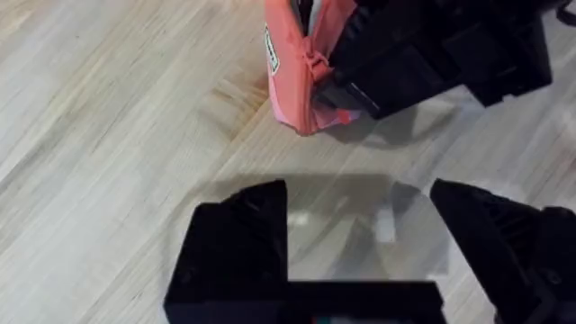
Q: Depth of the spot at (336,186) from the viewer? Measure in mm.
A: 292 mm
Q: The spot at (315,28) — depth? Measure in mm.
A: 213 mm
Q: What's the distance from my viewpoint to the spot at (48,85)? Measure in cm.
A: 30.4 cm
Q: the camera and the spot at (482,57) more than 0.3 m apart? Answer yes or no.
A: no
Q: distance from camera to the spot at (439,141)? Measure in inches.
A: 11.6 in
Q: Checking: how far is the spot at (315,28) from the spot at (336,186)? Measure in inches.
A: 5.4 in
